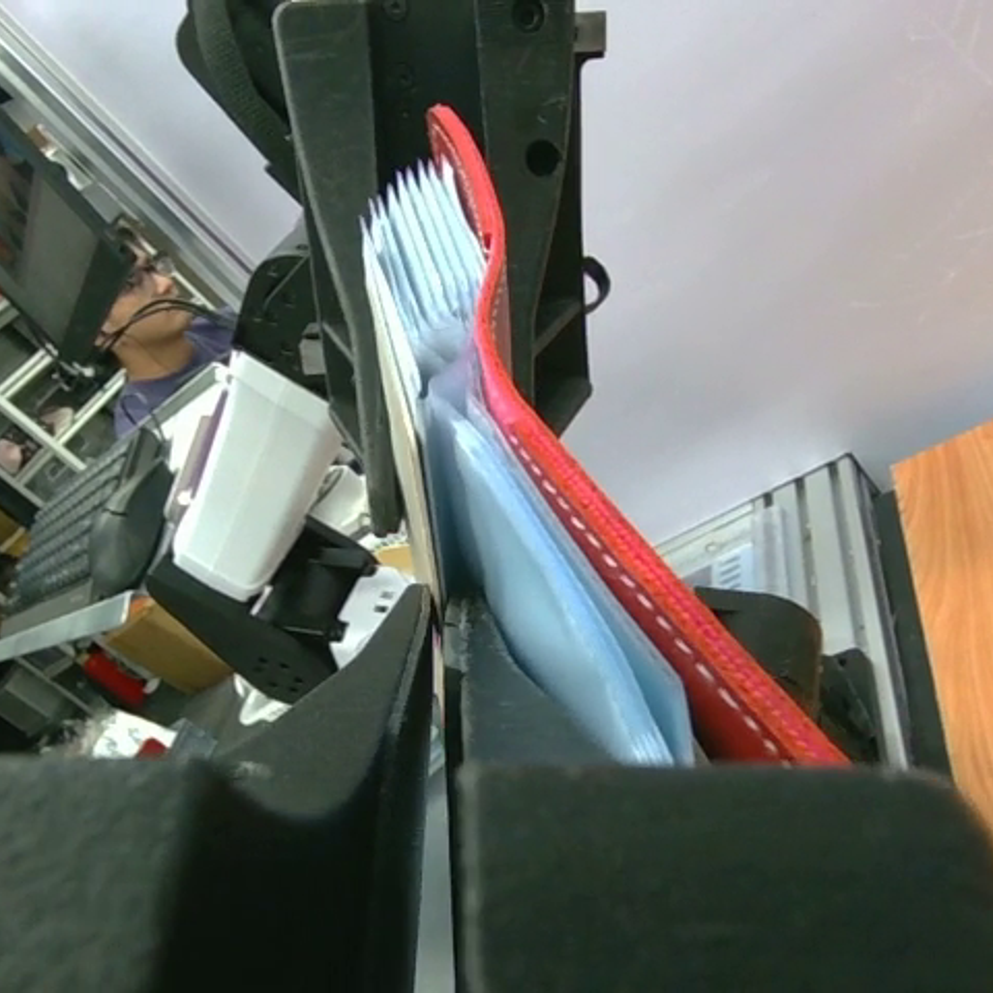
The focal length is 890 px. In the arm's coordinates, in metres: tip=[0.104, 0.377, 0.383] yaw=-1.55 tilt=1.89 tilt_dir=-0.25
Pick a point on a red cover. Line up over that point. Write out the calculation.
Red cover: pixel (749, 723)
Going straight down, the gripper lands: below the picture
Error right in the picture: about 0.038 m
Error up in the picture: about -0.048 m, ignoring height (the point only appears above the landing spot because of the viewpoint)
Picture right, in the arm's axes = (cos(yaw), sin(yaw)) = (cos(-1.55), sin(-1.55)) = (0.021, -1.000)
Picture up, in the arm's axes = (-sin(yaw), cos(yaw)) = (1.000, 0.021)
Move = error right * picture right + error up * picture up = 0.038 * (0.021, -1.000) + (-0.048) * (1.000, 0.021) = (-0.047, -0.039) m
Target = tip + move = (0.104, 0.377) + (-0.047, -0.039) = (0.057, 0.338) m
Distance to move = sqrt((-0.047)^2 + (-0.039)^2) = 0.061 m
Lined up before moving (within 0.02 m)? 0.061 >= 0.02, so no
